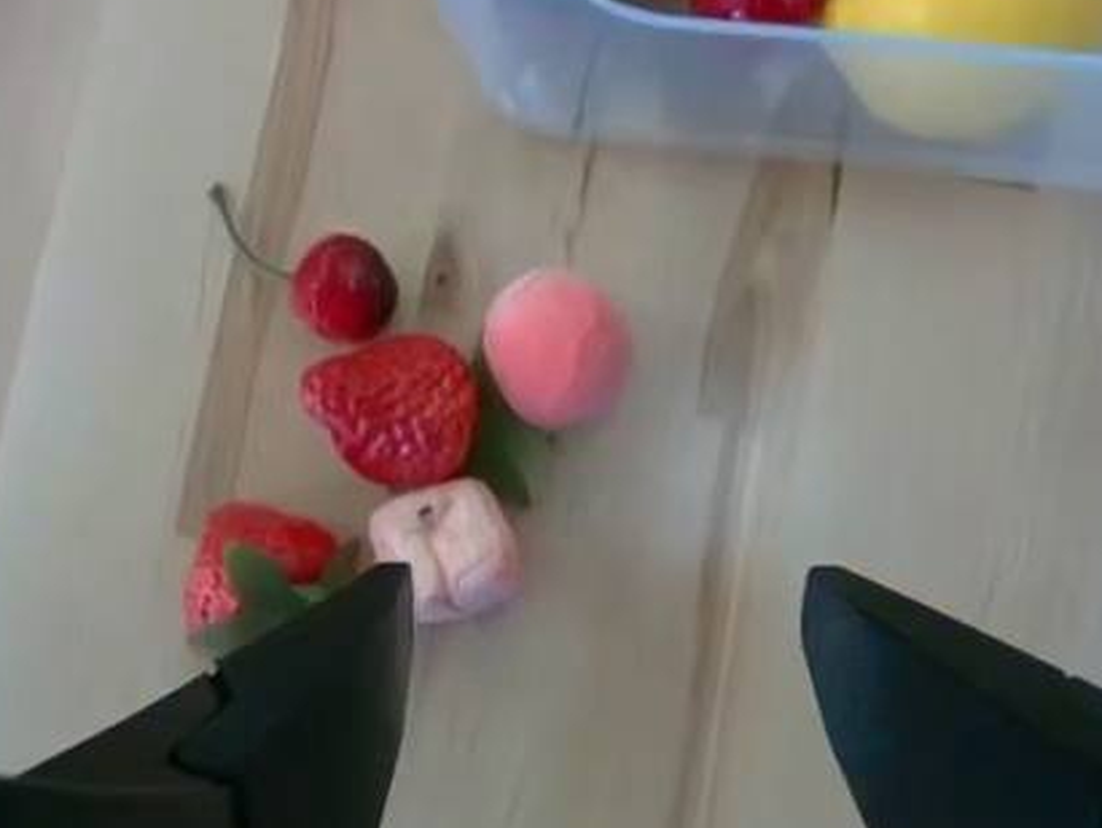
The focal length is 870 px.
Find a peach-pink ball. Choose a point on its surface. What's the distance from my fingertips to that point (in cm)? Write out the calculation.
Where the fingertips would meet: at (612, 602), depth ≈ 11.0 cm
Peach-pink ball: at (557, 348), depth ≈ 16.8 cm
Ahead = object depth − fingertip depth = 16.8 − 11.0 = 5.8 cm
Right of the fingertips ≈ -0.5 cm
Down from the fingertips ≈ -3.9 cm
Distance = √(ahead² + right² + down²) = √(5.8² + (-0.5)² + (-3.9)²) = 7.0 cm
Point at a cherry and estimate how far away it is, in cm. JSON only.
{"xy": [345, 286], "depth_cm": 17.9}
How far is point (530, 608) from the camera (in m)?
0.189
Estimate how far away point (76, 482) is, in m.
0.194
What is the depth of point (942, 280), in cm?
19.4
